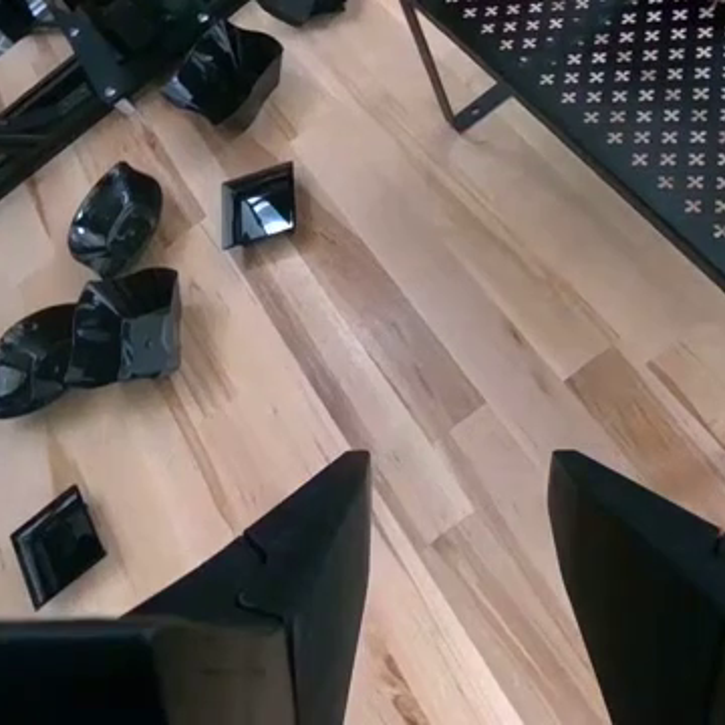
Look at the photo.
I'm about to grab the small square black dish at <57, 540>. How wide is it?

0.058 m

